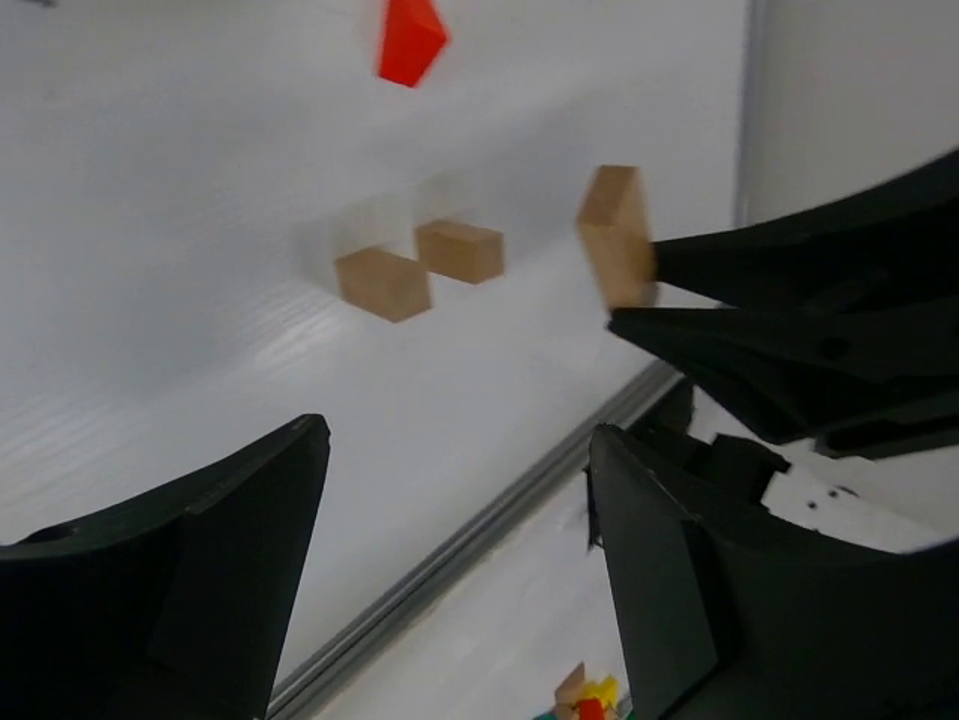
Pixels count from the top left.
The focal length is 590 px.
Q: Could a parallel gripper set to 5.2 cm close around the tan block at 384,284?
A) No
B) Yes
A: B
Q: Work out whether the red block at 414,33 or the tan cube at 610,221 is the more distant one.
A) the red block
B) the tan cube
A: A
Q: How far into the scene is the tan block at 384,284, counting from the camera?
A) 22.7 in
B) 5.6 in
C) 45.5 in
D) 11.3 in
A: D
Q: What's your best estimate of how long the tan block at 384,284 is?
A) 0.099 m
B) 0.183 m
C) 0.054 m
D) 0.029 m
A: C
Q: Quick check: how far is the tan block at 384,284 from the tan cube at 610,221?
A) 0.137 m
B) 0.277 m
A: A
